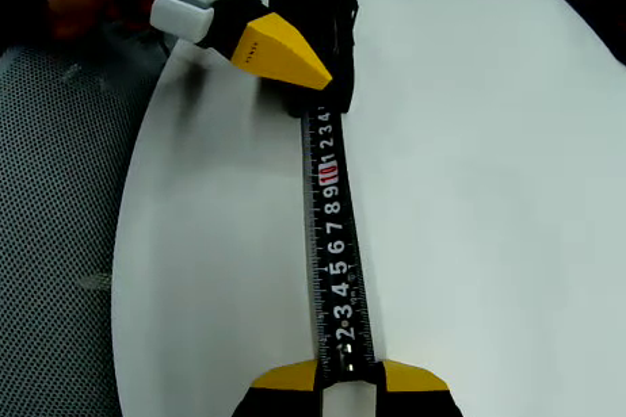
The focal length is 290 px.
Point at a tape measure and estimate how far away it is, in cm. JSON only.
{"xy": [344, 347], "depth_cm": 10.9}
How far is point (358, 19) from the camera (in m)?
0.205
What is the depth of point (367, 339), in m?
0.111
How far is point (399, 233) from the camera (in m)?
0.146
